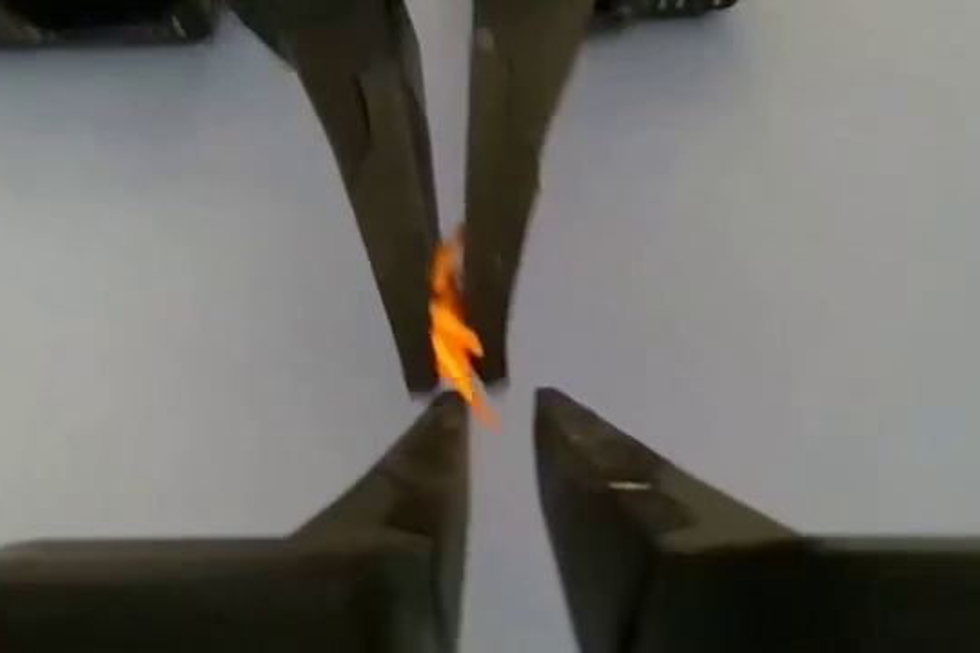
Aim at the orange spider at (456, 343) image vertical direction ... up
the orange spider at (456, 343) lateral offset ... left by 0.008 m
